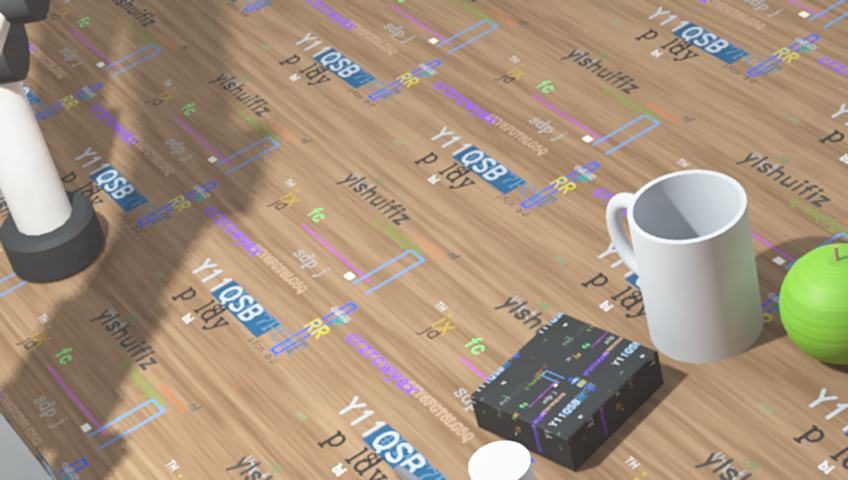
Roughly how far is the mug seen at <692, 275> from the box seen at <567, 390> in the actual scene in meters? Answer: Approx. 0.10 m
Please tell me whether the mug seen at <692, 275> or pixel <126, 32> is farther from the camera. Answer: Pixel <126, 32>
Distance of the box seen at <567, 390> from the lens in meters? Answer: Approx. 1.16 m
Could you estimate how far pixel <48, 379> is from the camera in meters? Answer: Approx. 1.32 m
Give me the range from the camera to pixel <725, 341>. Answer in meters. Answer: Approx. 1.18 m
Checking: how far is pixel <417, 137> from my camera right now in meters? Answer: Approx. 1.45 m
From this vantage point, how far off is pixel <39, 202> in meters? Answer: Approx. 1.38 m
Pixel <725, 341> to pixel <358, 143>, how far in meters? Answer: Approx. 0.39 m
